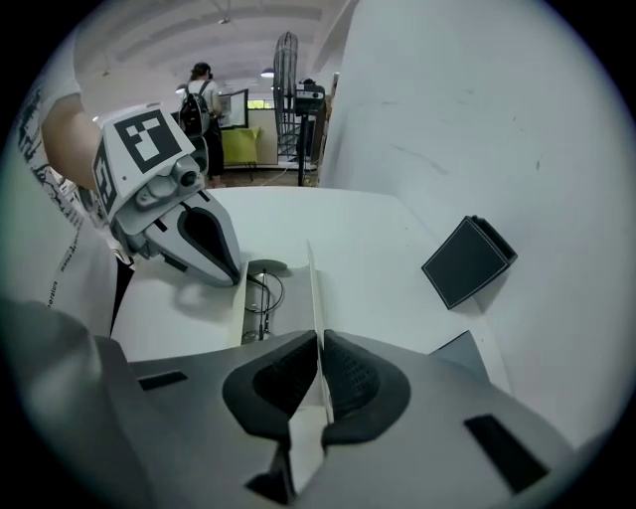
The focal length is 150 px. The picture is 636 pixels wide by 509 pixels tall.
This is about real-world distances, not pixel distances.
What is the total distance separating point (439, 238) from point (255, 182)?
2098 mm

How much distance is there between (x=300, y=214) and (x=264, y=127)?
2.31 metres

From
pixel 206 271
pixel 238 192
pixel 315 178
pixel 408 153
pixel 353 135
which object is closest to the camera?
pixel 206 271

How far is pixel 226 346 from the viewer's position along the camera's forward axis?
0.13 meters

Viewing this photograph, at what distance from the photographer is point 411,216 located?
374mm

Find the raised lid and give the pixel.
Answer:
(315, 289)

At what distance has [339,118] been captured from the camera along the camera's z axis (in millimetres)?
894

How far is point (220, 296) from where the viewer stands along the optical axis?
0.16 m

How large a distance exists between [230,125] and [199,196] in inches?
90.30

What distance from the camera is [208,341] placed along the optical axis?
0.13m

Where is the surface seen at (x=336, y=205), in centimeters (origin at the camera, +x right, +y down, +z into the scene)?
(3.8, -11.9, 34.7)

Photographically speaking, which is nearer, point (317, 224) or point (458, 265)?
point (458, 265)

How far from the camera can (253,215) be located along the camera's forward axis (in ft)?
0.93

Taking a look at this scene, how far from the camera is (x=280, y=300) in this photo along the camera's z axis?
176 mm

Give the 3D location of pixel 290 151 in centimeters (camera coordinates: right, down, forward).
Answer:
(-48.0, -167.0, 212.3)

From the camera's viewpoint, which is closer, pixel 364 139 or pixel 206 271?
pixel 206 271

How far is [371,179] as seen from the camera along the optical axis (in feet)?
1.96

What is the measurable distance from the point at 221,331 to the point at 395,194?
566mm
